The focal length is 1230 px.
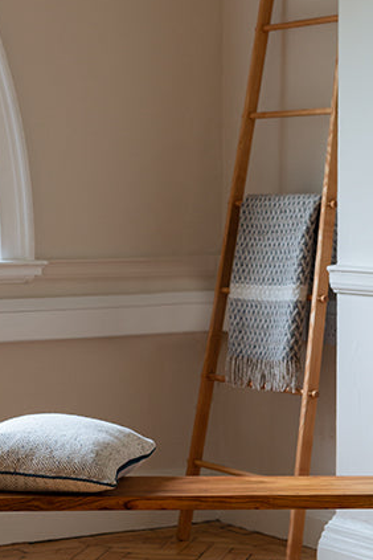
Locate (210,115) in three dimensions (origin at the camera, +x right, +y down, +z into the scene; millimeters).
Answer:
(95, -635, 4752)

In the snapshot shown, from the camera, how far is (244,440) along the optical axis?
472 cm

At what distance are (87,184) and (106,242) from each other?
226 mm

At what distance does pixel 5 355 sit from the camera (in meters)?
4.30

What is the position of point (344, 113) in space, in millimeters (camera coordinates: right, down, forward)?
(487, -513, 3797)

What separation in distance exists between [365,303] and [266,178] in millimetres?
971

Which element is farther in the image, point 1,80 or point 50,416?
point 1,80

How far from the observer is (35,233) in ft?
14.2

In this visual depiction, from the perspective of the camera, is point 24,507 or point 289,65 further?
point 289,65

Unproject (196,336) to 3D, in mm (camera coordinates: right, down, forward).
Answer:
(37, 217, 4750)

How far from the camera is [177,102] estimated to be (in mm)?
4665

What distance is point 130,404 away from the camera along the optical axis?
181 inches

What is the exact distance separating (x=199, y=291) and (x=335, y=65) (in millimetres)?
1017

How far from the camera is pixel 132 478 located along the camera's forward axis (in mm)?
3217

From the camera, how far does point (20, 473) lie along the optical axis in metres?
2.97

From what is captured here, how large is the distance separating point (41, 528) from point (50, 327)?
705mm

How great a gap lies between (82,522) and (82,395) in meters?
0.45

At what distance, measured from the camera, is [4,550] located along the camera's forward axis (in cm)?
424

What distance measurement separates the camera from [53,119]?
4.36 m

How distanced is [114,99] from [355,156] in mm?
1108

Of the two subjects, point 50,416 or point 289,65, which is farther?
point 289,65
